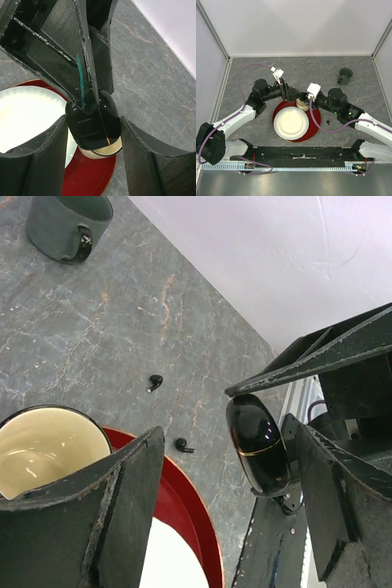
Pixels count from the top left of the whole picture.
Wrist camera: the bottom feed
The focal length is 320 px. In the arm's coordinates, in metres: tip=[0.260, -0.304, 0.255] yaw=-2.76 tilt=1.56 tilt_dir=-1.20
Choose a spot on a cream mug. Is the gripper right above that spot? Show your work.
Cream mug: pixel (37, 451)
Going straight down, the gripper lands at: (229, 432)
Gap right in the picture ≈ -0.057 m
Gap up in the picture ≈ 0.067 m, after correcting for the viewing angle (in raw pixels, the point is below the landing spot)
Picture right, in the arm's axes = (cos(yaw), sin(yaw)) = (cos(-2.76), sin(-2.76)) = (-0.928, -0.372)
Picture up, in the arm's axes = (-sin(yaw), cos(yaw)) = (0.372, -0.928)
Move = gap right * picture right + gap up * picture up = -0.057 * (-0.928, -0.372) + 0.067 * (0.372, -0.928) = (0.078, -0.041) m
New position = tip + move = (0.260, -0.304) + (0.078, -0.041) = (0.338, -0.345) m
Distance to move = sqrt(0.078^2 + (-0.041)^2) = 0.088 m
Lined up (within 0.02 m)? 0.088 >= 0.02, so no
